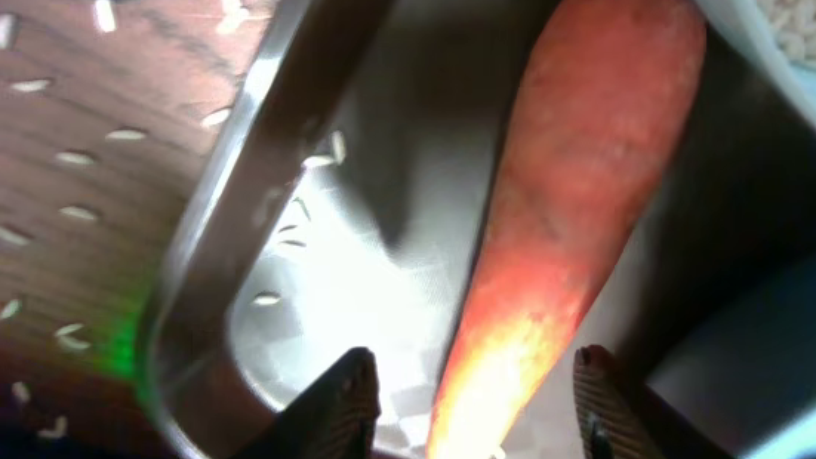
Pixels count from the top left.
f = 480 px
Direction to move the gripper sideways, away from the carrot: left.
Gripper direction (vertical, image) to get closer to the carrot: up.
